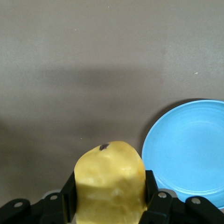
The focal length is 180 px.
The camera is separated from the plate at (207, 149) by 11.5 inches.
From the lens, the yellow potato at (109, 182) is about 4.9 inches away.
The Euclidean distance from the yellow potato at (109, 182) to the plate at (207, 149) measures 9.2 inches.
